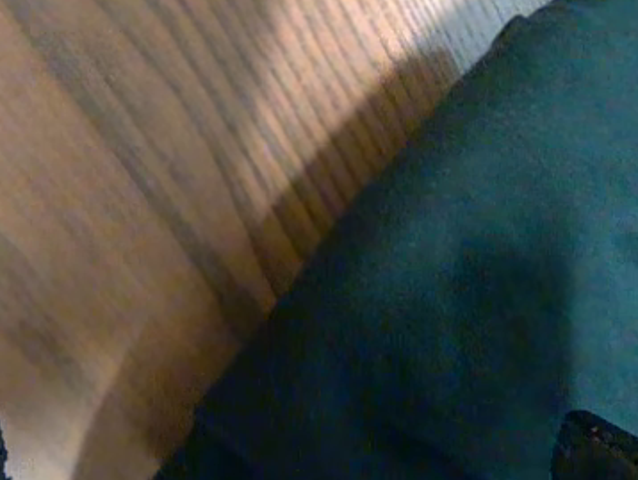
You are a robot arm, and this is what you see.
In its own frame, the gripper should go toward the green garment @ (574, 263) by 0.065 m to the right and 0.014 m up.
